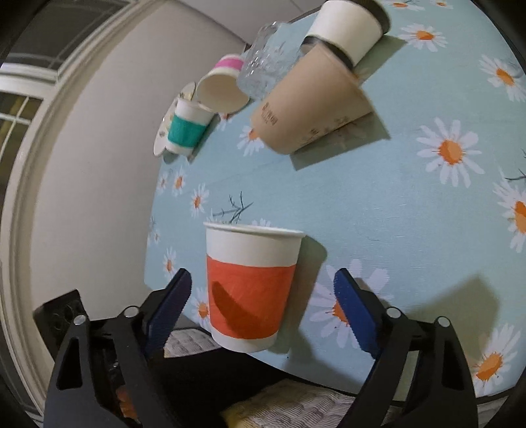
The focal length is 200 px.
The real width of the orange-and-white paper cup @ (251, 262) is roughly 0.057 m.
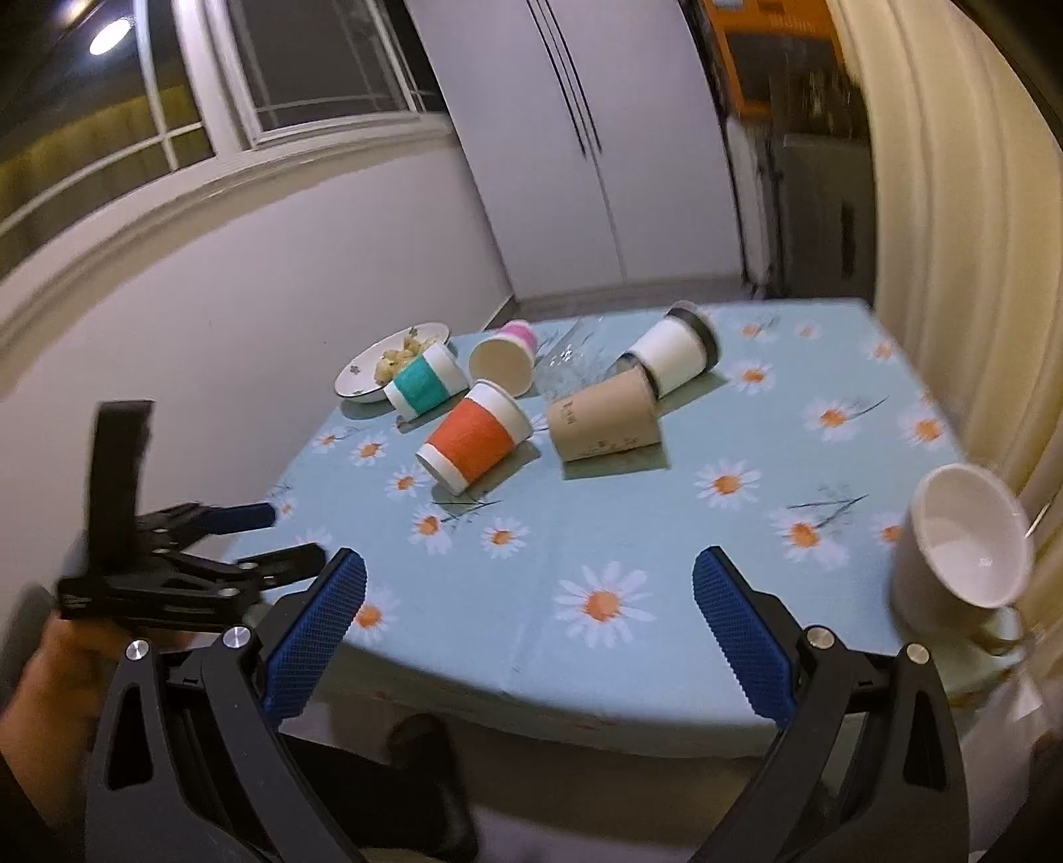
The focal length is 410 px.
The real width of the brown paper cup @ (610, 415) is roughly 0.056 m.
